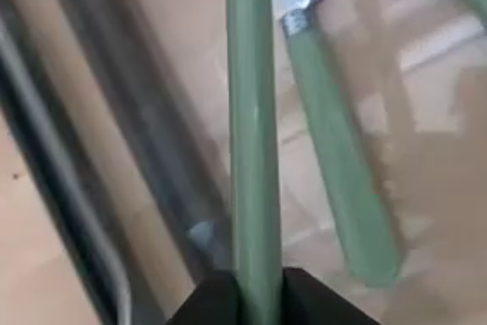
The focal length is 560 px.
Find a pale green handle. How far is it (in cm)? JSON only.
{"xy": [255, 169], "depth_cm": 10.4}
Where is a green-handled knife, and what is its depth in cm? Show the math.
Location: (362, 217)
Edge pixels: (300, 95), (341, 83)
Apparent size = √((341 − 300)² + (95 − 83)²) = 43 px
True size ≈ 1.6 cm
Distance from the camera = focal length × true size ÷ apparent size = 560 × 1.6 ÷ 43 = 20.8 cm
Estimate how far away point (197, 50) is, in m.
0.24
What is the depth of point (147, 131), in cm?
24.1
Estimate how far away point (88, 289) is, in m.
0.28
